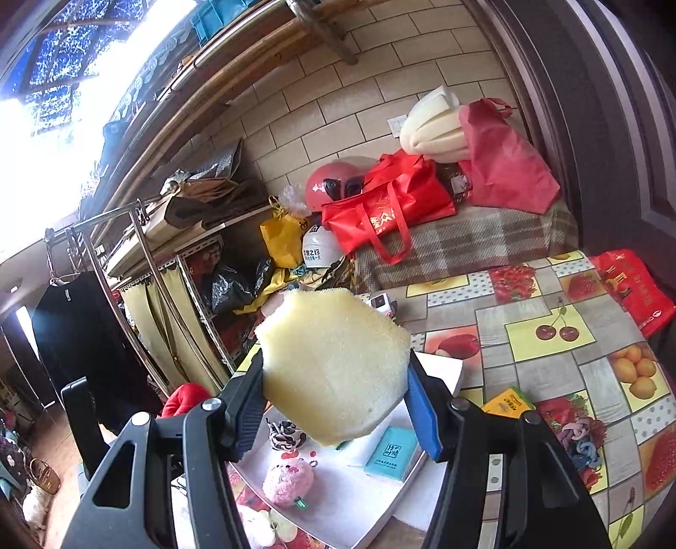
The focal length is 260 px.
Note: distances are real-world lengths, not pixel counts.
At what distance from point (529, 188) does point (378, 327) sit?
66.7 cm

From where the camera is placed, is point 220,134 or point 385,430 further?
point 220,134

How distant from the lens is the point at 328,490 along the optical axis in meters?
0.25

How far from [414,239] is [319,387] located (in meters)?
0.70

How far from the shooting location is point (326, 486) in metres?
0.26

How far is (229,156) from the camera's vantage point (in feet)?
3.45

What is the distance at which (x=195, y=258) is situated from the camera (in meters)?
1.11

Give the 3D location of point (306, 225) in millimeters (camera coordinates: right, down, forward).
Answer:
(-115, -247, 1034)

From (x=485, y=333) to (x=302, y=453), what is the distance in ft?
1.19

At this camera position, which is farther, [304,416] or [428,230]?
[428,230]

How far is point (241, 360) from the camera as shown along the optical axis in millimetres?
1224

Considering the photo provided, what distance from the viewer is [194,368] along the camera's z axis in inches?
52.05

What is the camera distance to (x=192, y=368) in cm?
133.9

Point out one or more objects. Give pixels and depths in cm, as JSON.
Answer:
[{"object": "yellow sponge", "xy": [333, 362], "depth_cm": 10.9}, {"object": "white tray", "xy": [380, 502], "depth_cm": 21.5}, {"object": "teal pack", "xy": [390, 454], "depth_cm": 25.1}, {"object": "pink plush", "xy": [290, 482], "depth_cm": 24.1}, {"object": "striped scrap", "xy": [285, 435], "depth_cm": 32.4}]

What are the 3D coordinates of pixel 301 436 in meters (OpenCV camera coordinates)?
(-0.049, 0.216, 0.328)

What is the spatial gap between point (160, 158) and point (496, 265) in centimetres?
143.9

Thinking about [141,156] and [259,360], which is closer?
[259,360]

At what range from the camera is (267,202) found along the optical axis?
1.10 metres
